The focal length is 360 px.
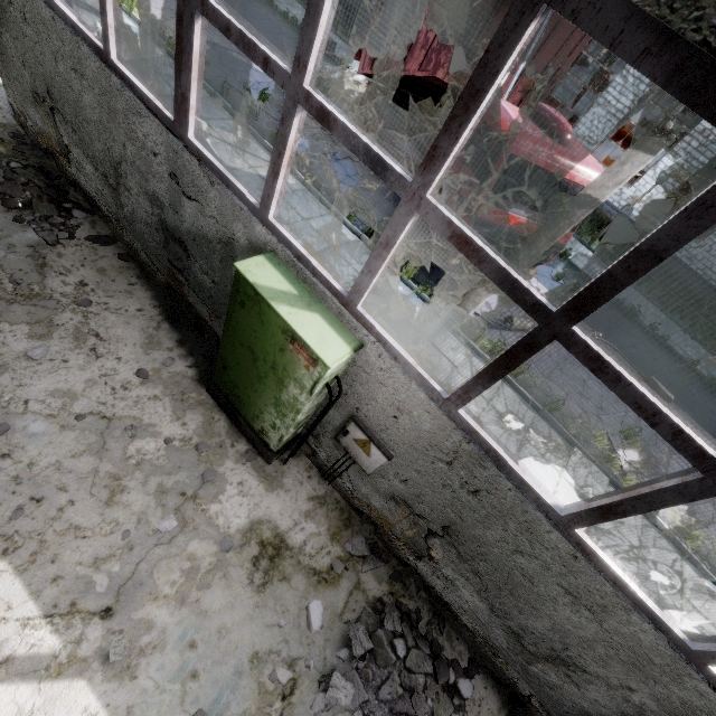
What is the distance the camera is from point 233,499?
4.51m

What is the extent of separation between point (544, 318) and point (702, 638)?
284 cm

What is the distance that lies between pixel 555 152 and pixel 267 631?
8.90 m

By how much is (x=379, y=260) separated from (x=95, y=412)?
4005 millimetres

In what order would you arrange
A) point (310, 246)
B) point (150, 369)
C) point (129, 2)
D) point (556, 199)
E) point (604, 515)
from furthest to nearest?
point (129, 2) > point (556, 199) > point (310, 246) > point (150, 369) > point (604, 515)

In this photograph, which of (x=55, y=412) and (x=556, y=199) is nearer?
(x=55, y=412)

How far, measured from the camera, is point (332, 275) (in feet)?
11.4

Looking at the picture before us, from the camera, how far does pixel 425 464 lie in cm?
366

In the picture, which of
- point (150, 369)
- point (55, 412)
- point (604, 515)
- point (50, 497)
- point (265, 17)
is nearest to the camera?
point (604, 515)

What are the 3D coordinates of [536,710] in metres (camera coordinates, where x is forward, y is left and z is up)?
(4.40, -2.19, -4.34)

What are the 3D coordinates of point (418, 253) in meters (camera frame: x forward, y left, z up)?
(9.04, -1.54, 2.64)

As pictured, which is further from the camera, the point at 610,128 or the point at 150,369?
the point at 610,128

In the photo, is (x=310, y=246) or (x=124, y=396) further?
(x=310, y=246)

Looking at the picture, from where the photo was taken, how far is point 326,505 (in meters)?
4.95

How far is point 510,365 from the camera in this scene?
2.64m

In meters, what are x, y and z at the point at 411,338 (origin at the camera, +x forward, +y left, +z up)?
(7.80, -1.16, 0.43)

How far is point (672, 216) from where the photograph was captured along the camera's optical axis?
1777mm

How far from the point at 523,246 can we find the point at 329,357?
601cm

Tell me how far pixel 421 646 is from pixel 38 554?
4252mm

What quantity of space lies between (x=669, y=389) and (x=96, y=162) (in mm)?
15843

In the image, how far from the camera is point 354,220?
9508 mm

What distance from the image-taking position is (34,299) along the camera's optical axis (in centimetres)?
488

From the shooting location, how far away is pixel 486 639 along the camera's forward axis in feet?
14.4
